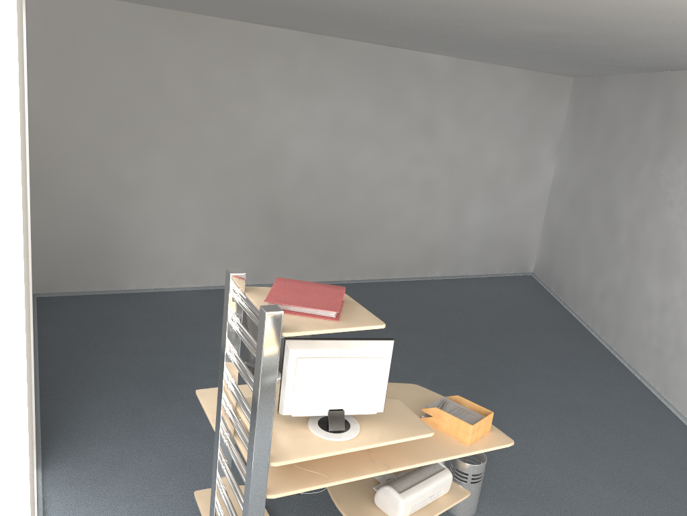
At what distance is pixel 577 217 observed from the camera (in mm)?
7939

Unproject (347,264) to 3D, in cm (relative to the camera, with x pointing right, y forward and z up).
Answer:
(6, 780, -8)

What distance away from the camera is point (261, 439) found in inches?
94.7

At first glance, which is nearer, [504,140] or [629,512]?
[629,512]

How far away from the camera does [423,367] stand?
222 inches

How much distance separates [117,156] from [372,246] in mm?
3362

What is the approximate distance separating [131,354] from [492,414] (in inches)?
130

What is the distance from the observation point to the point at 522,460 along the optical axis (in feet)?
14.1

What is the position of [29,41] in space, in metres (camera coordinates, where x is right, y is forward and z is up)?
(-2.91, 5.51, 2.00)

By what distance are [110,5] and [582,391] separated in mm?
5779

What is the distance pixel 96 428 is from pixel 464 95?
6.00m

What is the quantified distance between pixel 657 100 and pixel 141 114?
17.7ft

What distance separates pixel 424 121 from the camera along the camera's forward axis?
25.2 feet

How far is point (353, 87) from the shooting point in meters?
7.11

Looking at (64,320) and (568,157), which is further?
(568,157)

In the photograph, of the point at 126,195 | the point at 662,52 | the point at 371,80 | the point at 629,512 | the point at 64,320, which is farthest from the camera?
the point at 371,80

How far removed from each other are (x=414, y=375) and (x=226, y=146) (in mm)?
3255

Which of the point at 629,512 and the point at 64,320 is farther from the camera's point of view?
the point at 64,320

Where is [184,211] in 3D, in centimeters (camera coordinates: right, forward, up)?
(-177, 662, 52)

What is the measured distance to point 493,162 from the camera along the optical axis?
27.6ft

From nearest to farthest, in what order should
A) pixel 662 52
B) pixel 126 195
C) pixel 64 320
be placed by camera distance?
1. pixel 662 52
2. pixel 64 320
3. pixel 126 195

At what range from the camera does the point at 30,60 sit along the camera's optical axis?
556cm

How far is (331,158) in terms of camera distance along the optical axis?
7.25 m
